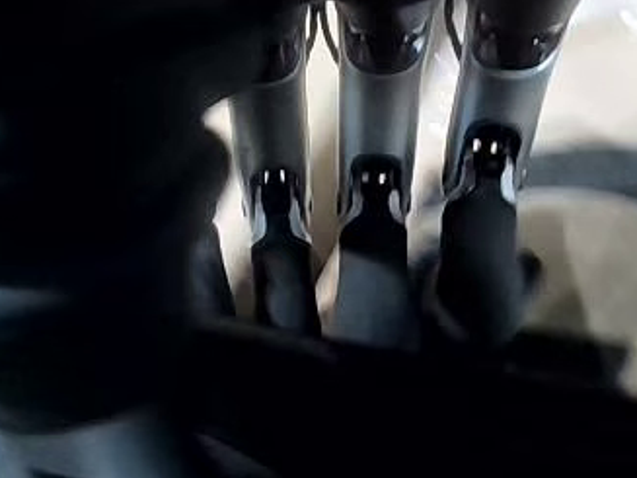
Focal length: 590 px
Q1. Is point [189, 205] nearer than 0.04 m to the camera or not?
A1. Nope

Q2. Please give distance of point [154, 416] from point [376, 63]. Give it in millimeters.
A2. 75 mm

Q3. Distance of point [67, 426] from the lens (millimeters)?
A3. 65 mm

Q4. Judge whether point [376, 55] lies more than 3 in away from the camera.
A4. Yep

